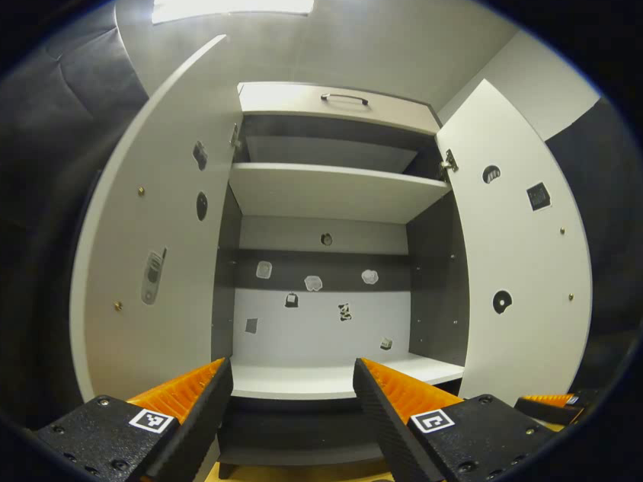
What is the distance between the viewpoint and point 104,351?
0.303 ft

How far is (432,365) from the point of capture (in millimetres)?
430

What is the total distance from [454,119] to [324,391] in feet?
2.23

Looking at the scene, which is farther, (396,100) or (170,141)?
(396,100)

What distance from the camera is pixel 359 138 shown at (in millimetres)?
603

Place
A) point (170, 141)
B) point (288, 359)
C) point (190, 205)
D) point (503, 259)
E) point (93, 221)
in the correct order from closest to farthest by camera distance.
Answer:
1. point (93, 221)
2. point (170, 141)
3. point (190, 205)
4. point (503, 259)
5. point (288, 359)

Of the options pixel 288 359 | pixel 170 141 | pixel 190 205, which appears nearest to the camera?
pixel 170 141

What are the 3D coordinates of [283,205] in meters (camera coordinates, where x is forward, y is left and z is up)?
(0.627, 0.097, 0.107)

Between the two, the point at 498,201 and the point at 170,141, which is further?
the point at 498,201

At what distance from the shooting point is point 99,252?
0.339ft

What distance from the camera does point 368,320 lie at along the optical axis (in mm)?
635

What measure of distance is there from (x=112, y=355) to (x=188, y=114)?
283 millimetres

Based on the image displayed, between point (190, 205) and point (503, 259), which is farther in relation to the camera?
point (503, 259)

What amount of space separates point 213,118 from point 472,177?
487 millimetres

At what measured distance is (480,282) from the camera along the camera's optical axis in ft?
1.26

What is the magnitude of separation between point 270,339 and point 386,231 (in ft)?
1.59

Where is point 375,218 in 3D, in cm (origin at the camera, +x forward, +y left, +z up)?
(70.5, -16.1, 7.7)

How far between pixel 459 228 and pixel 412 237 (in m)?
0.23

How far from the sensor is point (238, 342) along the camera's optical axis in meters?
0.56

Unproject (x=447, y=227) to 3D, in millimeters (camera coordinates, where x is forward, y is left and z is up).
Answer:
(516, -296, 40)

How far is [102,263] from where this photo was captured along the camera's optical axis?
106mm

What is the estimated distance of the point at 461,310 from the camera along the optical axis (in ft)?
1.41

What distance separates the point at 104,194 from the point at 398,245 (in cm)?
71.4
